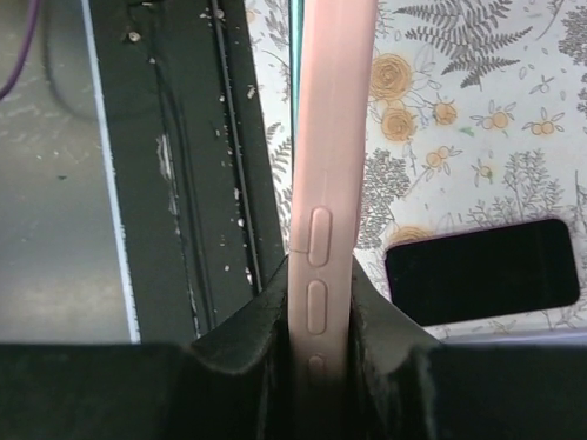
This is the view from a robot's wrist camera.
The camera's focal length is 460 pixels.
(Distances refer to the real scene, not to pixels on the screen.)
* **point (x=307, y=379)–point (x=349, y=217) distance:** 34 millimeters
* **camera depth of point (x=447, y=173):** 371 millimeters
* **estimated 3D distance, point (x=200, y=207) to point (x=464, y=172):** 234 millimeters
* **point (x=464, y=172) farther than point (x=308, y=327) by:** 278 millimeters
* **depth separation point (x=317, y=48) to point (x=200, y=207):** 350 millimeters
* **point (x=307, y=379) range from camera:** 92 millimeters
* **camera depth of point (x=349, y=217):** 85 millimeters
